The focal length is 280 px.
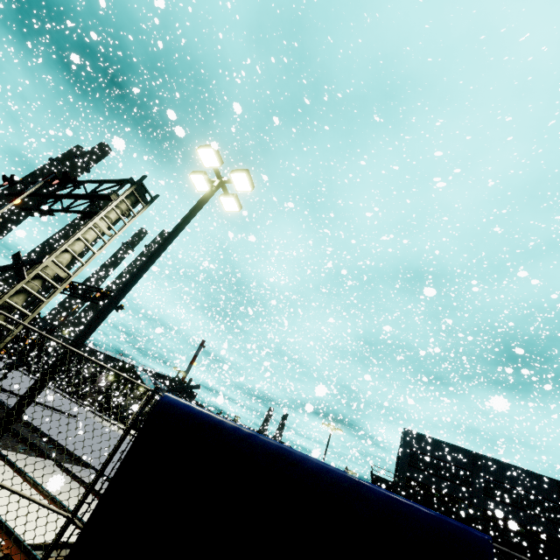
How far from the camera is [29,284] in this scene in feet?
25.0

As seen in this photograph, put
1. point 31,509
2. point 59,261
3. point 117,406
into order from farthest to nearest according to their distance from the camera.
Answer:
point 117,406 > point 59,261 > point 31,509

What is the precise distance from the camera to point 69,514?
339cm

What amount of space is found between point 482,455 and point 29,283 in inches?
1870

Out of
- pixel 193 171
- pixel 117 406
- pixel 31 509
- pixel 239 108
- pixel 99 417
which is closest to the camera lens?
pixel 239 108

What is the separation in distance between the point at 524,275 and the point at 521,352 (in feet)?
6.23

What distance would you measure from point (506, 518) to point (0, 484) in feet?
152

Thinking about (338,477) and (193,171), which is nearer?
(338,477)

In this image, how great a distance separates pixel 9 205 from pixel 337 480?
11.2 meters

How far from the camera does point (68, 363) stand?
5112 cm

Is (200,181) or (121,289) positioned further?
(200,181)

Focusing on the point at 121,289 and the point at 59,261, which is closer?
the point at 121,289

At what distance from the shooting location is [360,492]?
280 cm

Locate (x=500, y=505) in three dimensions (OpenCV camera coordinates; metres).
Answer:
(25.07, 25.56, 31.77)

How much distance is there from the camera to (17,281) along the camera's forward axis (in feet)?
22.8

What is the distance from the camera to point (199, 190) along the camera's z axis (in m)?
10.4

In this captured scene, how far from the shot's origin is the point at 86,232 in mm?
8734

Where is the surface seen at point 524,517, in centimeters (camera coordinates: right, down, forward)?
(2683, 2606, 3072)

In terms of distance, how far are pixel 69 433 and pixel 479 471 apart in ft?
141

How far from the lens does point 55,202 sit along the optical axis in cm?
1277

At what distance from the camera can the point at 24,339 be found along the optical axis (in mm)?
22188

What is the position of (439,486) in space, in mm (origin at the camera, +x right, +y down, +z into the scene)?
(19426, 25174, 34062)

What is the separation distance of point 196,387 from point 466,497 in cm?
3739
